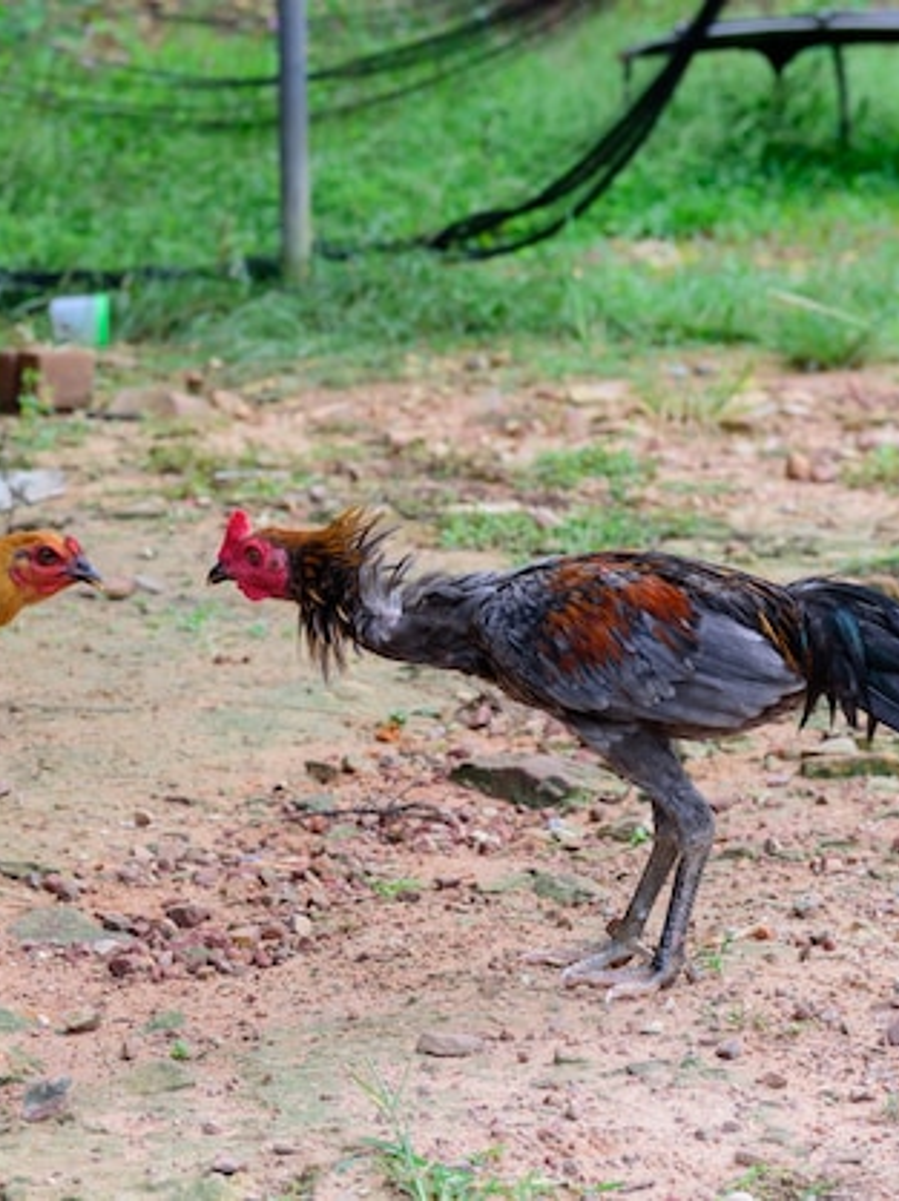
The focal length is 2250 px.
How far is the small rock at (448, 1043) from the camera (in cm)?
400.0
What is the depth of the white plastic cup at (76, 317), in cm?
1080.5
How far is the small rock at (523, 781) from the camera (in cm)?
548.8
